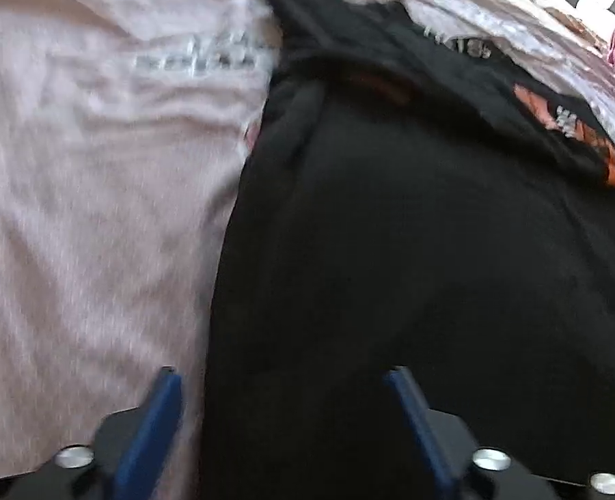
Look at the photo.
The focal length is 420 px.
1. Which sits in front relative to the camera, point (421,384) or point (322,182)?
point (421,384)
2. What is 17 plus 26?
43
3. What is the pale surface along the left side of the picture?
It is a pale pinkish cloth with a faint grey pattern near the top.
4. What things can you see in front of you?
I can see a black piece of clothing with some orange on it, a pale pinkish cloth underneath, and my gripper's two fingers.
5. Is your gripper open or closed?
It is open.
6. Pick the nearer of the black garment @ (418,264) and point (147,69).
black garment @ (418,264)
